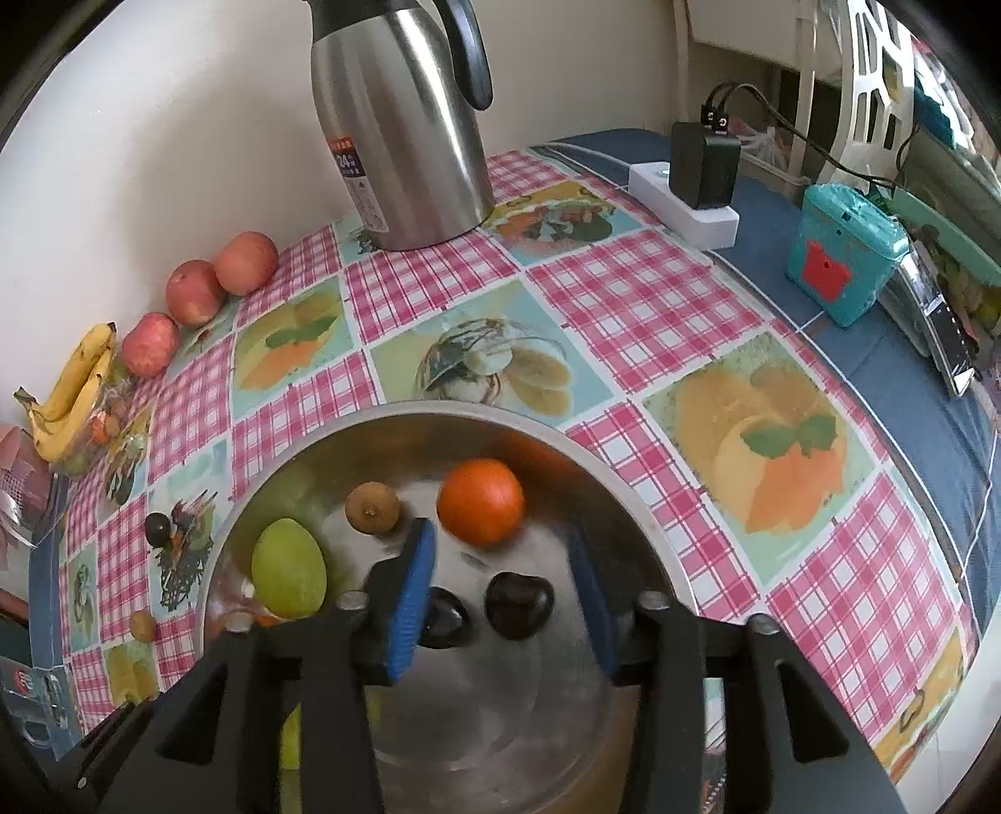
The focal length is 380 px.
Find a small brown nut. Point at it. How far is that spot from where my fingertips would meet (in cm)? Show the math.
Where the fingertips would meet: at (502, 536), depth: about 12.9 cm
Small brown nut: at (373, 504), depth: about 16.8 cm
Ahead = object depth - fingertip depth = 16.8 - 12.9 = 3.9 cm
Right of the fingertips: about -5.9 cm
Down from the fingertips: about -0.2 cm
Total distance = sqrt(ahead^2 + right^2 + down^2) = sqrt(3.9^2 + (-5.9)^2 + (-0.2)^2) = 7.1 cm
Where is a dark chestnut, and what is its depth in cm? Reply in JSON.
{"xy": [519, 603], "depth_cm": 13.6}
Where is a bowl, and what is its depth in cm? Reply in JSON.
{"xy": [492, 724], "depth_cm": 12.9}
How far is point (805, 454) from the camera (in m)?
0.159
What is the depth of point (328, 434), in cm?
17.7
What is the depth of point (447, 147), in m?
0.239
